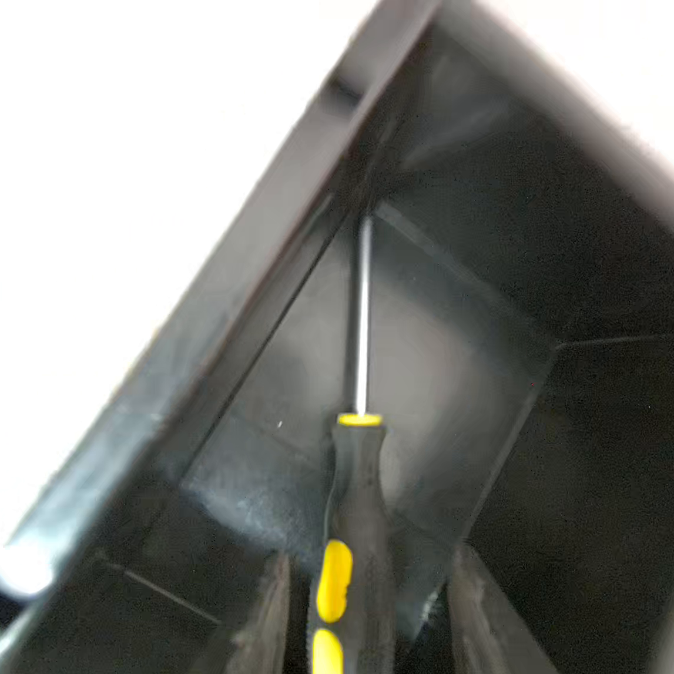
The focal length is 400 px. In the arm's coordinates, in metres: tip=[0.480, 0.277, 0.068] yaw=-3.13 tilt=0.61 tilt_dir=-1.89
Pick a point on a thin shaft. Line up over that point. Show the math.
Thin shaft: at (366, 221)
Spot straight below the gripper: (351, 515)
Error right in the image ~ 0.003 m
Error up in the image ~ 0.100 m
Image right, in the arm's axes = (cos(yaw), sin(yaw)) = (cos(-3.13), sin(-3.13)) = (-1.000, -0.012)
Image up, in the arm's axes = (-sin(yaw), cos(yaw)) = (0.012, -1.000)
Move = error right * image right + error up * image up = 0.003 * (-1.000, -0.012) + 0.100 * (0.012, -1.000) = (-0.002, -0.100) m
Goal = tip + move = (0.480, 0.277) + (-0.002, -0.100) = (0.478, 0.177) m
Distance to move = sqrt((-0.002)**2 + (-0.100)**2) = 0.100 m
Lined up already (within 0.02 m)? 0.100 >= 0.02, so no
